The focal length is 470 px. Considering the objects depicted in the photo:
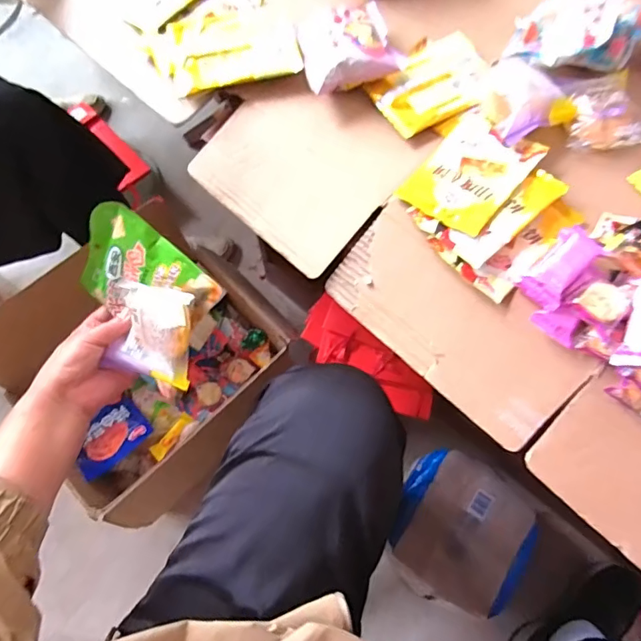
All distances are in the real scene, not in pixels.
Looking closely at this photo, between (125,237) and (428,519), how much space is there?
61.3 centimetres

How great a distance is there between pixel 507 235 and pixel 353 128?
0.223m

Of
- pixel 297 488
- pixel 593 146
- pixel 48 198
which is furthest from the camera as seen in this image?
pixel 48 198

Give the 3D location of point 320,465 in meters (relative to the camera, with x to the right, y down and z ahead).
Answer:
(0.000, 0.135, 0.441)

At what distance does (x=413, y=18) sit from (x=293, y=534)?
644 millimetres

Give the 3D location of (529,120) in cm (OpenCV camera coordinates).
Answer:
(23.9, -22.8, 53.5)

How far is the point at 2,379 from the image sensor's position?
66.8cm

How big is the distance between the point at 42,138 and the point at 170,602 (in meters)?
0.599

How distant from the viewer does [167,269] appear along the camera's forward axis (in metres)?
0.486

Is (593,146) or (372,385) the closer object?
(372,385)

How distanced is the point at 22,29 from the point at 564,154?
4.525 ft

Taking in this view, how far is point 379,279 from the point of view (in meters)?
0.529

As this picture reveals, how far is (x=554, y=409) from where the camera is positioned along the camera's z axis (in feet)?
1.598

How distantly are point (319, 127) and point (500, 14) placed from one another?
12.34 inches

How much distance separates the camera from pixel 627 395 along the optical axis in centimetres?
47.1

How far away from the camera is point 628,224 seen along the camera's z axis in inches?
20.06

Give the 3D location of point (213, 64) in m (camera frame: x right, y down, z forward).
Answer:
(-0.131, -0.311, 0.567)

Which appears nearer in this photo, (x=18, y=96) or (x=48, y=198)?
(x=18, y=96)

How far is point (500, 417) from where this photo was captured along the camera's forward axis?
19.49 inches

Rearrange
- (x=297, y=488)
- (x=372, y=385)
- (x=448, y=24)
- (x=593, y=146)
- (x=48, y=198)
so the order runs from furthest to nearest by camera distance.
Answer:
(x=48, y=198), (x=448, y=24), (x=593, y=146), (x=372, y=385), (x=297, y=488)

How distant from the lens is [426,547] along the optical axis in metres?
0.742

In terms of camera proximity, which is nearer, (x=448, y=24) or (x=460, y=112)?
(x=460, y=112)

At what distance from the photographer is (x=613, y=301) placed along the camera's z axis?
1.505ft
